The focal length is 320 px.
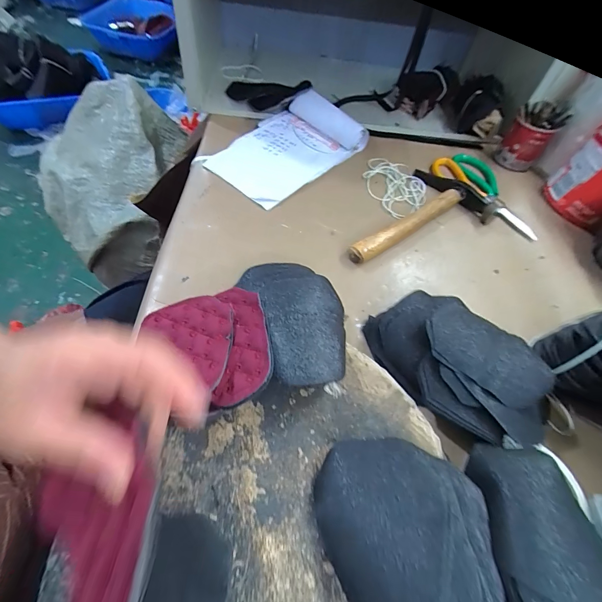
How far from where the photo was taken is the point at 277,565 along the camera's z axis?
21.6 cm

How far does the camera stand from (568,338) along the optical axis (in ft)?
1.002

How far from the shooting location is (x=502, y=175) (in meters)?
0.521

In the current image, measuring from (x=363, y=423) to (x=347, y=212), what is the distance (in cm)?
27.6

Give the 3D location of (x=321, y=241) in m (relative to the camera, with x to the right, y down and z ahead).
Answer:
(0.027, -0.076, 0.414)

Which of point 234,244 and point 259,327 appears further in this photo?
point 234,244

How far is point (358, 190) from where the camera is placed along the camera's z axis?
0.469 m

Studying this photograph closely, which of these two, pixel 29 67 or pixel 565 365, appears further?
pixel 29 67

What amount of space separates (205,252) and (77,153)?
2.191ft

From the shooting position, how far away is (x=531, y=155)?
49.9cm

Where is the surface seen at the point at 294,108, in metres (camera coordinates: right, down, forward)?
(-0.010, -0.300, 0.500)

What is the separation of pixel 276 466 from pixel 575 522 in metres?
0.198

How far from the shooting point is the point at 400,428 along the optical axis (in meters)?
0.273

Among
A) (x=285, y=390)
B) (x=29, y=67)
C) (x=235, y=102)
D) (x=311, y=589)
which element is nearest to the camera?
(x=311, y=589)

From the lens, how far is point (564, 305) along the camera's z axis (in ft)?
1.248

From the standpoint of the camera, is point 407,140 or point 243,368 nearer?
point 243,368

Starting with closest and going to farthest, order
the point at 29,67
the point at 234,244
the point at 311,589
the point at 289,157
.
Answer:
the point at 311,589 < the point at 234,244 < the point at 289,157 < the point at 29,67

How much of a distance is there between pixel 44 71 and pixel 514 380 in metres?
1.703

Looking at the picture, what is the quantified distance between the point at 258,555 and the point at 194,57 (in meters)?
0.561

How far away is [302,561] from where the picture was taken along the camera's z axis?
0.715 ft

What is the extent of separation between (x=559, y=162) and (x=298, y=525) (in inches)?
23.64

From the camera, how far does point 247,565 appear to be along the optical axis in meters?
0.214

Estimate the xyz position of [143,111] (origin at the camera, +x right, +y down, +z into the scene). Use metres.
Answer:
(-0.392, -0.474, 0.804)
